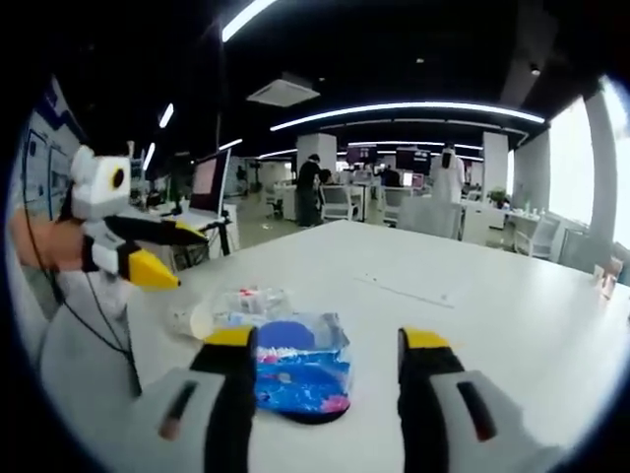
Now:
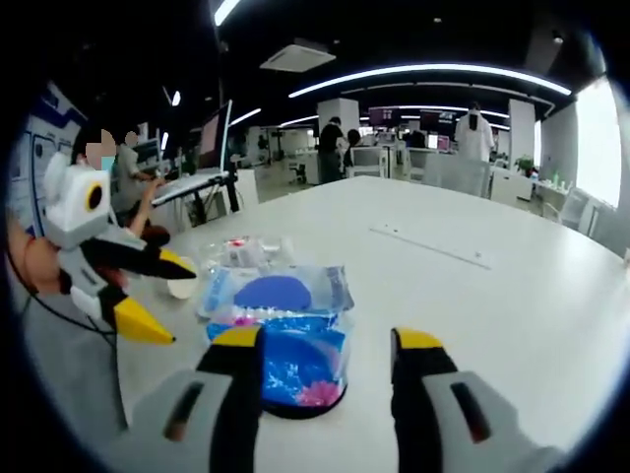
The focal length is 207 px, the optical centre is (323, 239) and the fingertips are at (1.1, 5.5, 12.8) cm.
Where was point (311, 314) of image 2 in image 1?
[320, 351]
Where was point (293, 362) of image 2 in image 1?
[310, 383]
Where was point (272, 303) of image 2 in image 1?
[283, 343]
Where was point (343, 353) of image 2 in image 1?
[349, 375]
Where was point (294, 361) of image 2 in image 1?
[311, 382]
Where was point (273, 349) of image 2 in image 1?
[296, 376]
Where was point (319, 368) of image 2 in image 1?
[331, 386]
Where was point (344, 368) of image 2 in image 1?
[350, 386]
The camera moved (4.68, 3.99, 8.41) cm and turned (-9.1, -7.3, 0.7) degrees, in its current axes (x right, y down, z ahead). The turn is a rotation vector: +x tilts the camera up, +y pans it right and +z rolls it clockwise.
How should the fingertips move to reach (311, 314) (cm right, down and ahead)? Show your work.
Match in image 1: (320, 351)
Lens distortion: small
Without the rotation = (320, 351) rotated by (9.1, 7.3, -0.7) degrees = (347, 312)
Disparity in x = 347 − 311 = 36 px
Pixels from centre = 347 − 323 = 24 px
Depth = (focal length × move right − pixels from centre × move ahead) ÷ disparity = (207 × 4.68 − 24 × 8.41) ÷ 36 = (968.76 − 201.84) ÷ 36 = 766.92 ÷ 36 = 21.3 cm
Right of the camera ≈ -1.3 cm
Down from the camera ≈ 8.2 cm
Offset = (right, down, depth) − fingertips = (-1.3, 8.2, 21.3) − (1.1, 5.5, 12.8) = (-2.4, 2.7, 8.5) cm
If I closed now, would that point be between the fingertips? no
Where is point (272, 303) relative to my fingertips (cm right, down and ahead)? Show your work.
Match in image 1: (283, 343)
Lens distortion: small
Without the rotation = (283, 343) rotated by (9.1, 7.3, -0.7) degrees = (312, 304)
Disparity in x = 312 − 272 = 40 px
Pixels from centre = 312 − 323 = -11 px
Depth = (focal length × move right − pixels from centre × move ahead) ÷ disparity = (207 × 4.68 − (-11) × 8.41) ÷ 40 = (968.76 − (-92.51)) ÷ 40 = 1061.27 ÷ 40 = 26.5 cm
Right of the camera ≈ -7.0 cm
Down from the camera ≈ 8.6 cm
Offset = (right, down, depth) − fingertips = (-7.0, 8.6, 26.5) − (1.1, 5.5, 12.8) = (-8.1, 3.1, 13.7) cm
If I closed now, would that point be between the fingertips? no
